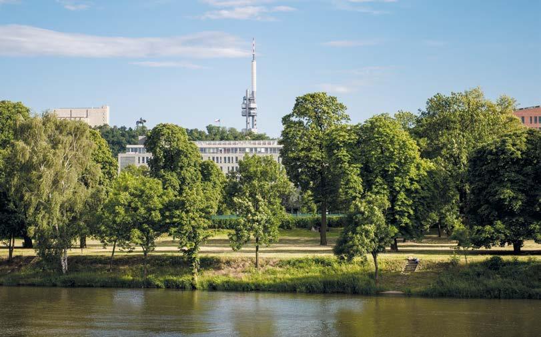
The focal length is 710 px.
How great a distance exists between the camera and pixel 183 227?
3076 inches

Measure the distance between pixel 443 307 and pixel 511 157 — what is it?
2327cm

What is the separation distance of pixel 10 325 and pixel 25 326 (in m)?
1.43

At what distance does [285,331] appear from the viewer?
53719mm

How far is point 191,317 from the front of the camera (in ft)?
192

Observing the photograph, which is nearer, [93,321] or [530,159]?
[93,321]

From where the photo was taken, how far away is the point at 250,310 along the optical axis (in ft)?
204

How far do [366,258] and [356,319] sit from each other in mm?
19316

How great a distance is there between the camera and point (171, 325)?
2183 inches

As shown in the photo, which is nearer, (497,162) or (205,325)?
(205,325)

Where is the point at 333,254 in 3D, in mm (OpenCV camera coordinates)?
(6984, 9483, 78562)

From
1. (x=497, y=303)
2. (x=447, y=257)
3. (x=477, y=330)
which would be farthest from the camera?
(x=447, y=257)

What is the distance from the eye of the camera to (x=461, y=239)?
75.4m

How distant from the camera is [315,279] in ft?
248

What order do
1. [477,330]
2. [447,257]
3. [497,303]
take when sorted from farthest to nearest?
[447,257]
[497,303]
[477,330]

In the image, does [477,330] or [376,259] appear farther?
[376,259]

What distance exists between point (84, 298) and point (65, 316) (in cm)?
1079

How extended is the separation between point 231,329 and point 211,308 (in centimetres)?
927

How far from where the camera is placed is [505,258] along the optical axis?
76.1 metres

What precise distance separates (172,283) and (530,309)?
3747cm

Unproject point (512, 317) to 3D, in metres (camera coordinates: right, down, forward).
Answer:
(19.65, 12.12, 57.84)

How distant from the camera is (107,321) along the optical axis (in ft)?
188

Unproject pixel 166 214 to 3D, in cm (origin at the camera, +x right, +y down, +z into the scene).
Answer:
(-1161, 513, 7950)
